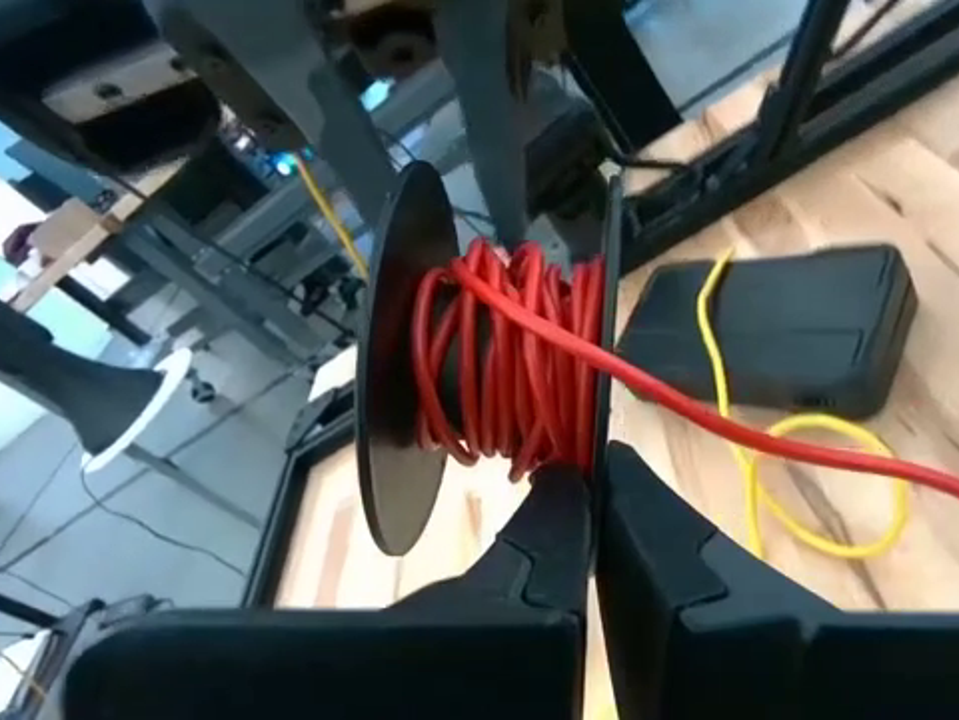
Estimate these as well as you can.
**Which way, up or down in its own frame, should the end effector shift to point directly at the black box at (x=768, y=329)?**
Down

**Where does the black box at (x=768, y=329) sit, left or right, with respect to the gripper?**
Right

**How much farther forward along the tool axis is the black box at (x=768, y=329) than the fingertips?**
0.236 m

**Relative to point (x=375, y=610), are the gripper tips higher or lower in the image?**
Higher

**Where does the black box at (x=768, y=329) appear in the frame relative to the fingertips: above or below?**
Above

